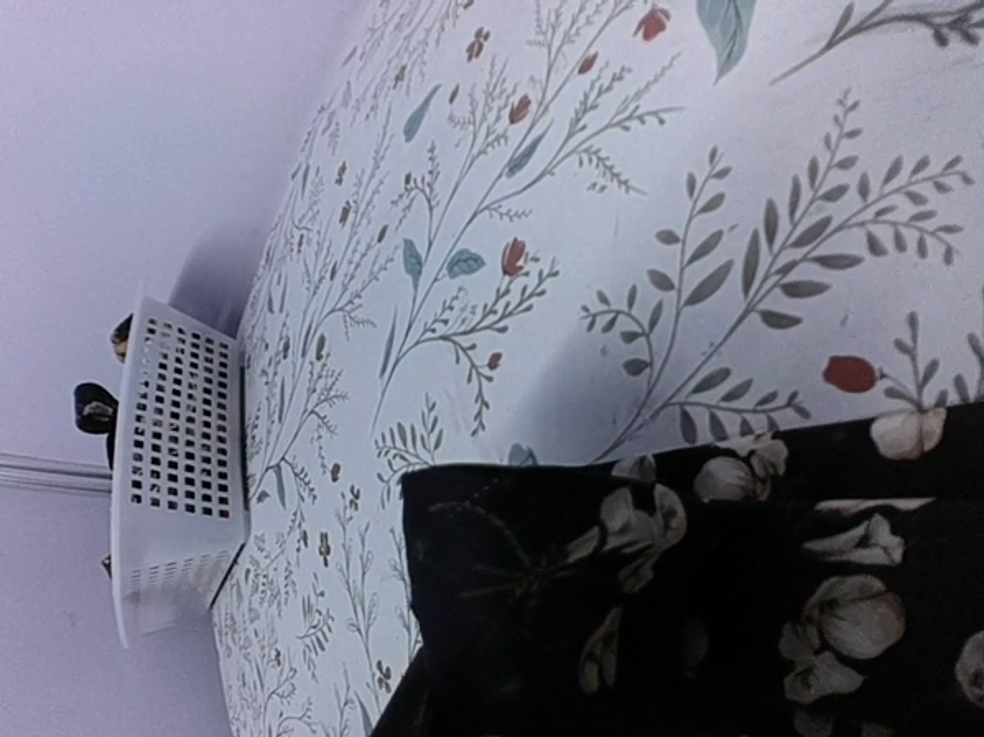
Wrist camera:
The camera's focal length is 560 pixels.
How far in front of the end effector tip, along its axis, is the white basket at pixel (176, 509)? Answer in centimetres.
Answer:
20.3
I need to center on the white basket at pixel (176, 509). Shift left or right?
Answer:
left
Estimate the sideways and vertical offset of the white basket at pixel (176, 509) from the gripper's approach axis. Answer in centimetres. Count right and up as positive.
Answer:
[-24.2, -13.4]
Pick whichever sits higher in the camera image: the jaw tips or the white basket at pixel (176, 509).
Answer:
the white basket at pixel (176, 509)
